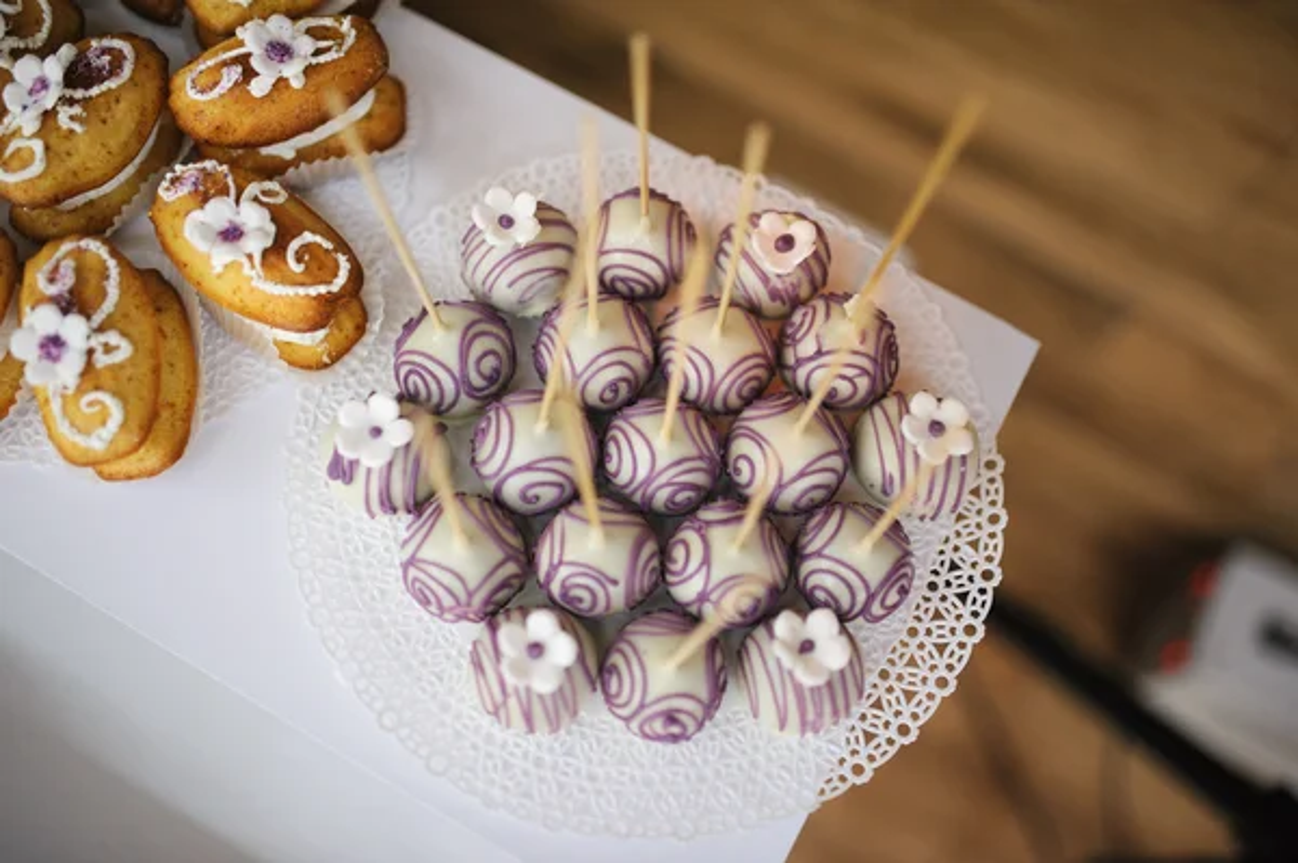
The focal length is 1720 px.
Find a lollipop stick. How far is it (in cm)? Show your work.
Position in the image: (383, 206)
Edges: (329, 91), (442, 329)
Span in the image = sqrt((442 - 329)^2 + (329 - 91)^2) = 263 px
Physical span: about 7.2 cm
Depth = focal length * physical span / span in the image = 1720 * 7.2 / 263 = 47.1 cm
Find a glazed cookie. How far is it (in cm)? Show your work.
Position in the image: (256, 249)
Edges: (161, 187), (362, 327)
Span in the image = sqrt((362 - 161)^2 + (327 - 187)^2) = 245 px
Physical span: about 8.0 cm
Depth = focal length * physical span / span in the image = 1720 * 8.0 / 245 = 56.2 cm
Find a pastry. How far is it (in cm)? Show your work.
Position in the image: (288, 94)
Edges: (171, 109), (399, 83)
Span in the image = sqrt((399 - 171)^2 + (109 - 83)^2) = 229 px
Physical span: about 7.6 cm
Depth = focal length * physical span / span in the image = 1720 * 7.6 / 229 = 57.1 cm
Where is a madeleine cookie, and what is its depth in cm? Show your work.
Position in the image: (89, 349)
Edges: (70, 239), (107, 461)
Span in the image = sqrt((107 - 70)^2 + (461 - 239)^2) = 225 px
Physical span: about 7.2 cm
Depth = focal length * physical span / span in the image = 1720 * 7.2 / 225 = 55.0 cm
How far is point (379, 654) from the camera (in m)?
0.552
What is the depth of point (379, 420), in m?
0.543
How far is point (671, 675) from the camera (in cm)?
53.2
